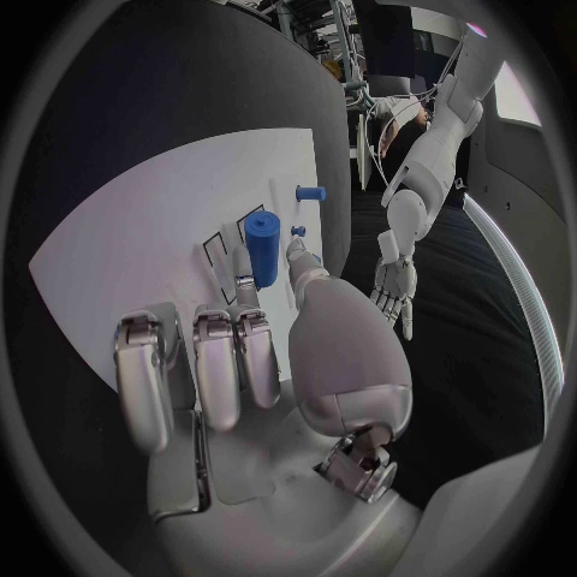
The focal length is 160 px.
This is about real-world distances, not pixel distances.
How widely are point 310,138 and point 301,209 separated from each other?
13.0cm

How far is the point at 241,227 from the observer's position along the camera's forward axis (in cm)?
14.6

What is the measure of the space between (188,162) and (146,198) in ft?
0.138

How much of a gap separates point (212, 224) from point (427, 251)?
1.731 meters

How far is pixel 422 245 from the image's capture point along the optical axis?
120.1 cm

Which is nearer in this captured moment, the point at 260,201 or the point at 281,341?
the point at 260,201

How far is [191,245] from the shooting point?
12.1 centimetres

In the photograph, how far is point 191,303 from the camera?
128 millimetres

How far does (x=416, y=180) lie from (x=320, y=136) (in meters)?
0.220

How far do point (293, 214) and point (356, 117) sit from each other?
1.770m

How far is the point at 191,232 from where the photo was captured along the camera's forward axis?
119mm

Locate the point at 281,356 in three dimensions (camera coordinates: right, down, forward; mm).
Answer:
(-4, 100, 286)

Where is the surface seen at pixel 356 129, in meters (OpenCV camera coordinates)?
(0.744, -1.316, 1.263)

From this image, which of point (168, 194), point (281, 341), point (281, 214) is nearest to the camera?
point (168, 194)

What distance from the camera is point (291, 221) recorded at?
0.236 metres

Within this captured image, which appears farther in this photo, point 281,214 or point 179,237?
point 281,214

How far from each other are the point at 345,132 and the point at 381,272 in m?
0.449

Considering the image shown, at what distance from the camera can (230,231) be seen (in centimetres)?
15.1

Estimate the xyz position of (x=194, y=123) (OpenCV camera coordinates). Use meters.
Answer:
(-0.077, -0.113, 0.098)

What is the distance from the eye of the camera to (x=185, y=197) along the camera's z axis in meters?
0.108

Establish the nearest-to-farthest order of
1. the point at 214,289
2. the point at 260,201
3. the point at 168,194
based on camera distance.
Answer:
the point at 168,194 → the point at 214,289 → the point at 260,201

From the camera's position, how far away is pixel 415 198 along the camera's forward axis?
210 mm
